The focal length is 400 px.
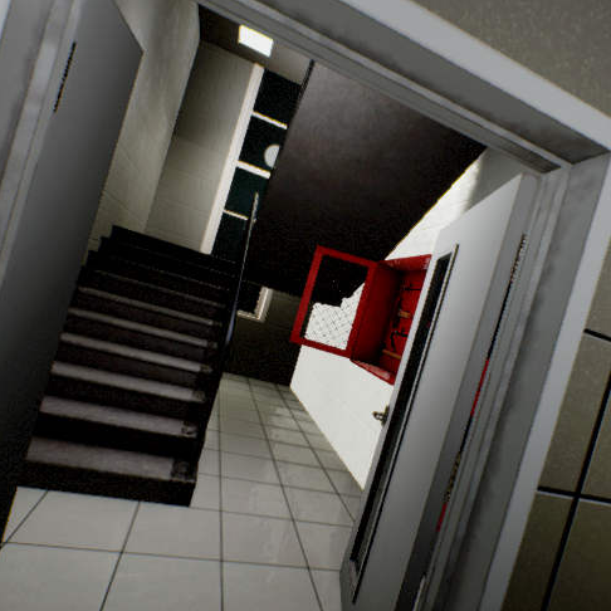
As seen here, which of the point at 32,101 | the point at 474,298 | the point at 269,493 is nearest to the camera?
the point at 32,101

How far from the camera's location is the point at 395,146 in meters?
3.35

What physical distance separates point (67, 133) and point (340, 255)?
305 cm

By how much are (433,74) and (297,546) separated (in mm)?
2570

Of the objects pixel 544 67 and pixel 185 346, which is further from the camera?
pixel 185 346

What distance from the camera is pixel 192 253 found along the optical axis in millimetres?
5155

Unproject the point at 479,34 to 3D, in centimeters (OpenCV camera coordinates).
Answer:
(45, -70, 103)

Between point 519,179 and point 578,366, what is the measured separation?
25.6 inches

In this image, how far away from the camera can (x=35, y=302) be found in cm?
120

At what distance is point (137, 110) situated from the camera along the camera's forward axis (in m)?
4.61

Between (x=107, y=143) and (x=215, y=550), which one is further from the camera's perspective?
(x=215, y=550)

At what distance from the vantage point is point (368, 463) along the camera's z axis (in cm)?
361

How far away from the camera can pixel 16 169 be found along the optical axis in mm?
911

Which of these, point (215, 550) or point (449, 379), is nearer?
point (449, 379)

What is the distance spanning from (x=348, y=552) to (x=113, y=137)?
2.25 m

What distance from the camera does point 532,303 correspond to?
1195 millimetres

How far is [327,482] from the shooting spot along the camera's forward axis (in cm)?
355

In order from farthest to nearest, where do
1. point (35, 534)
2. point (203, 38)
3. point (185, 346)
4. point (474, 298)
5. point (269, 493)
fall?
point (203, 38) → point (185, 346) → point (269, 493) → point (35, 534) → point (474, 298)

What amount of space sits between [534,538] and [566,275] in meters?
0.81

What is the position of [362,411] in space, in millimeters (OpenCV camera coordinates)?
(604, 1098, 4059)

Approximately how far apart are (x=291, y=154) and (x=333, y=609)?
3303 millimetres

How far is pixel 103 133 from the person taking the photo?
1.30 meters

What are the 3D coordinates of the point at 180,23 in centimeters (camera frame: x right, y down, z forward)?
(-152, -351, 532)
